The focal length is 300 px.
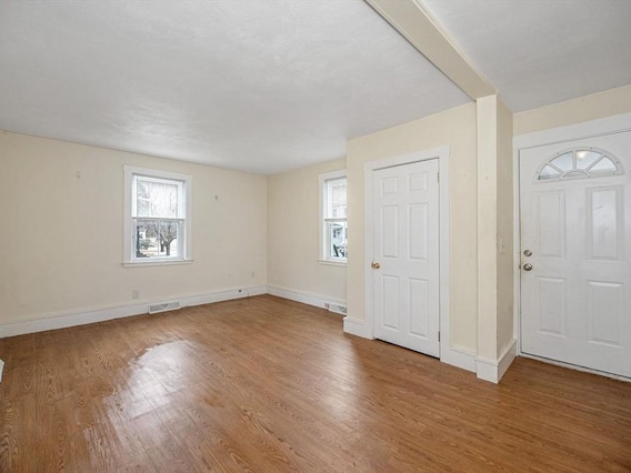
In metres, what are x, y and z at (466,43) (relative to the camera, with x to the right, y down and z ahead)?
(1.01, -1.29, 2.03)

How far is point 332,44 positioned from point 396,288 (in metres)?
2.56

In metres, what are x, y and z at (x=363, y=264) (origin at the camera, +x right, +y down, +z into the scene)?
(0.61, 0.36, 3.82)

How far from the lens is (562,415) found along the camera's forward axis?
220 cm

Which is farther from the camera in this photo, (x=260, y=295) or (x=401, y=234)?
(x=260, y=295)

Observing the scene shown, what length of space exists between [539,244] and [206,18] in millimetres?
3505

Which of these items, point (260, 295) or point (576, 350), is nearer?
point (576, 350)

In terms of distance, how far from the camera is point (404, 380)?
106 inches

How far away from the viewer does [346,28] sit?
1869 mm

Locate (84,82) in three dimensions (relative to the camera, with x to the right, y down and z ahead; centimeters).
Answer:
(-195, -130, 245)

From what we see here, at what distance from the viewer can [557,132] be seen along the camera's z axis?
117 inches

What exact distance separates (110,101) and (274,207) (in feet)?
12.2

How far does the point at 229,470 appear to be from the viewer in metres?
1.64

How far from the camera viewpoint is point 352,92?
8.86ft

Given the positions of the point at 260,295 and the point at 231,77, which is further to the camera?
the point at 260,295

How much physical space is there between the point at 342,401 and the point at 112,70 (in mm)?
3149

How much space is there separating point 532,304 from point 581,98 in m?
2.02

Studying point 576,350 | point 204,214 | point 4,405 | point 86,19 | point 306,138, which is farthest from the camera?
point 204,214

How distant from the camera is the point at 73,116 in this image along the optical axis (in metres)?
3.13

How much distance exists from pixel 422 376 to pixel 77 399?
2903mm

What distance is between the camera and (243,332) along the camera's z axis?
12.8ft

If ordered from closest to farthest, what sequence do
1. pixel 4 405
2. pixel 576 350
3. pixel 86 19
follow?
pixel 86 19 → pixel 4 405 → pixel 576 350

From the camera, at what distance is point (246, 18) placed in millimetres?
1764
